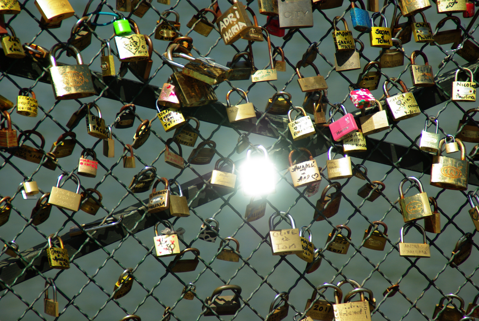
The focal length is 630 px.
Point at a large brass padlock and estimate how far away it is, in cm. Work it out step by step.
Pixel: (450, 169)
Edges: (445, 138), (450, 188)
Span in pixels = sqrt((450 - 445)**2 + (188 - 138)**2) = 50 px
Real span ~ 7.3 cm
Distance from the camera = focal length * real span / span in pixels = 630 * 7.3 / 50 = 92.0 cm
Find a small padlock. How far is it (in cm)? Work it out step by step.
Pixel: (66, 194)
Edges: (63, 209), (69, 173)
Span in pixels = sqrt((69 - 63)**2 + (209 - 173)**2) = 36 px
Real span ~ 4.6 cm
Distance from the camera = focal length * real span / span in pixels = 630 * 4.6 / 36 = 80.5 cm
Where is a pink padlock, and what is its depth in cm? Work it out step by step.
Pixel: (342, 123)
Edges: (341, 103), (342, 139)
Span in pixels = sqrt((342 - 341)**2 + (139 - 103)**2) = 36 px
Real span ~ 5.0 cm
Distance from the camera = focal length * real span / span in pixels = 630 * 5.0 / 36 = 87.5 cm
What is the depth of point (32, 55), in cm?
80.1
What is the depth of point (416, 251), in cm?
89.9
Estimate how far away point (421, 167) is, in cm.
95.6
